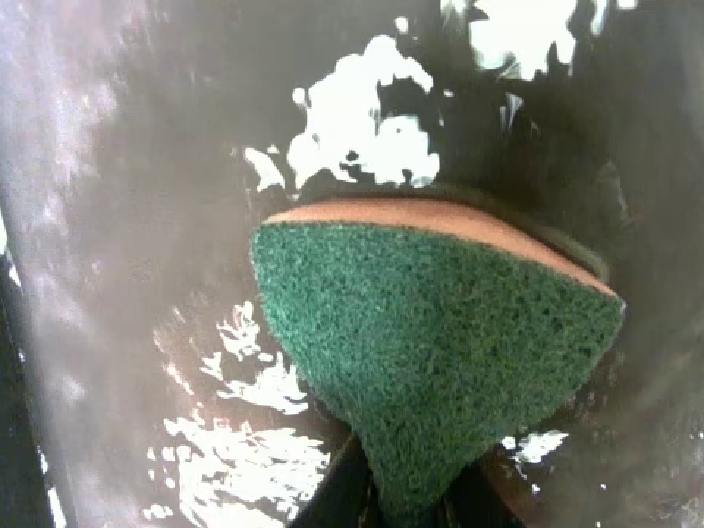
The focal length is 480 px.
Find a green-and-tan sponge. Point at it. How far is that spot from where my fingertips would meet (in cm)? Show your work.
Where the fingertips would meet: pixel (403, 436), depth ≈ 9.5 cm
Green-and-tan sponge: pixel (443, 338), depth ≈ 6.4 cm
Ahead = object depth - fingertip depth = 6.4 - 9.5 = -3.1 cm
Right of the fingertips ≈ 0.5 cm
Down from the fingertips ≈ -2.5 cm
Distance = √(ahead² + right² + down²) = √((-3.1)² + 0.5² + (-2.5)²) = 4.0 cm
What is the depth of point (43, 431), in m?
0.116
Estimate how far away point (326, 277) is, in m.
0.066
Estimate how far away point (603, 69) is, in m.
0.081
